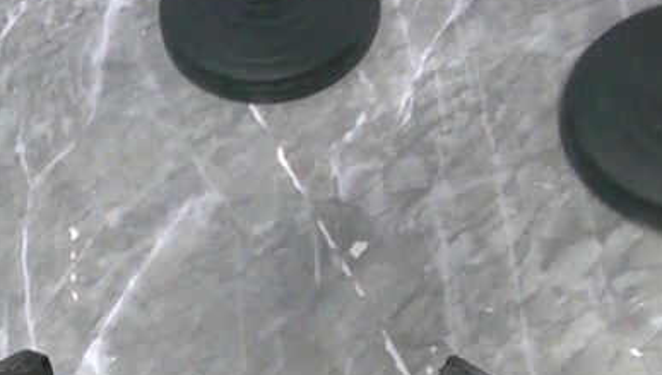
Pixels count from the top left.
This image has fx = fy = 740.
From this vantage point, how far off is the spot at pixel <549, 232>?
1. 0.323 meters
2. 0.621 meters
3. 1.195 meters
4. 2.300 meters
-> 1
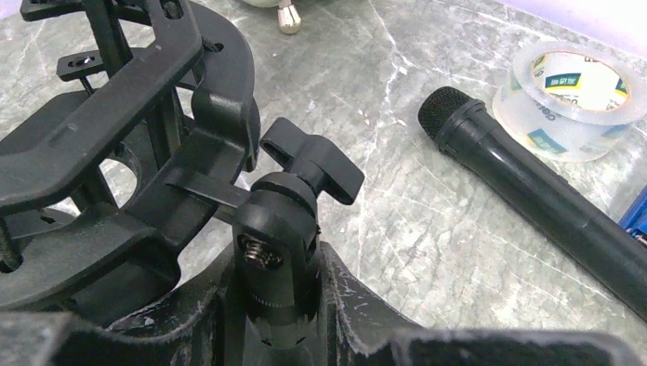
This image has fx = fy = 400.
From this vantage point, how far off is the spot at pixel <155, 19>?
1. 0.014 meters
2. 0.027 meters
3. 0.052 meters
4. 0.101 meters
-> 4
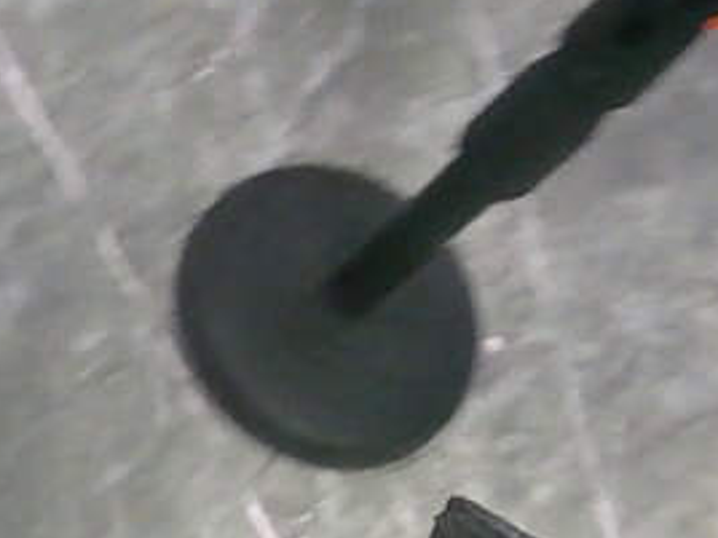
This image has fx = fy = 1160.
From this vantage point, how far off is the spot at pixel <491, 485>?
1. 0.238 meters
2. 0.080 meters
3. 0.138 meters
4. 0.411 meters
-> 4
